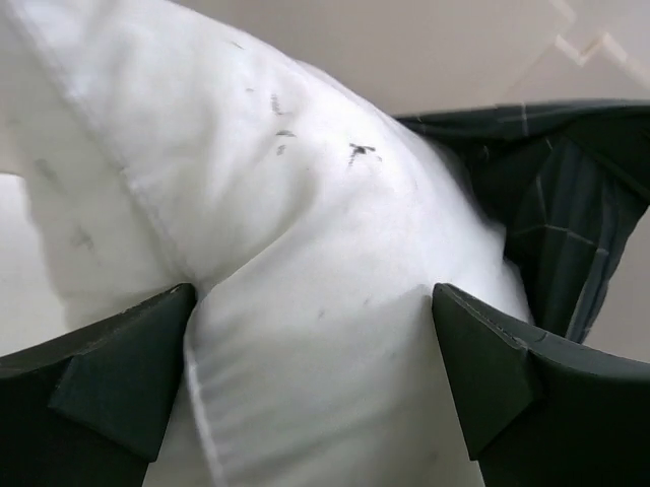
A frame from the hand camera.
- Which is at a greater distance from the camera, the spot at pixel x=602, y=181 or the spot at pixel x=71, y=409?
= spot at pixel x=602, y=181
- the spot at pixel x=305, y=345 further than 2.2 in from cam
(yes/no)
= Yes
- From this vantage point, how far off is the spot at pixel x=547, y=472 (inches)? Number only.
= 3.0
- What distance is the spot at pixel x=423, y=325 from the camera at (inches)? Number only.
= 5.4
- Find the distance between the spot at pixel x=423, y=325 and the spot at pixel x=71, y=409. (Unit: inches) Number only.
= 4.0
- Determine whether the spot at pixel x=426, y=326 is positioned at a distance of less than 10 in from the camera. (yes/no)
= Yes
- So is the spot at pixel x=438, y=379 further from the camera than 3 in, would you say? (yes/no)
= Yes
